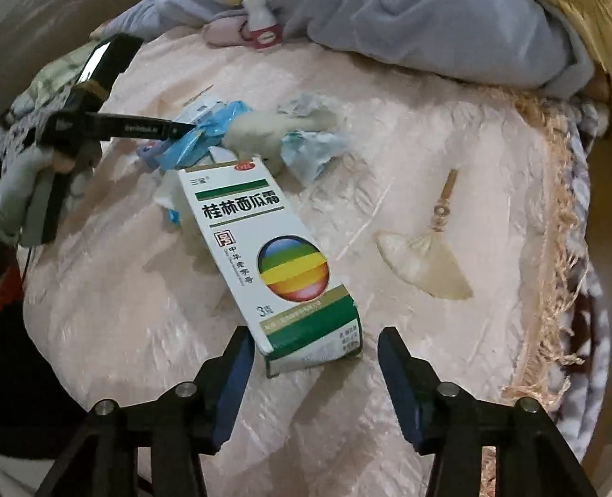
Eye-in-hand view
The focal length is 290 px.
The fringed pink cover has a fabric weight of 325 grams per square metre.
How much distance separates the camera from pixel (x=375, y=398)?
12.4 cm

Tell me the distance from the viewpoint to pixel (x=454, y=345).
13.1 cm

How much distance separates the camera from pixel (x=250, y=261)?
13.1 cm

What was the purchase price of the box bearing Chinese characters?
Cannot be determined from the photo.

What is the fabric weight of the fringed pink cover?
The fabric weight of the fringed pink cover is 325 grams per square metre.

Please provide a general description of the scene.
A white and green box with Chinese lettering and a multicoloured circle is positioned near two black gripper fingers, above a pale pink quilted cover with a fringed edge. Crumpled blue and whitish items lie behind the box, and a gloved hand holding a black device is visible at the left. A fan-shaped object with a brown handle appears on the cover to the right, and bluish-grey fabric is gathered at the top.

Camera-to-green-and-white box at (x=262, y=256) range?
13.4 cm

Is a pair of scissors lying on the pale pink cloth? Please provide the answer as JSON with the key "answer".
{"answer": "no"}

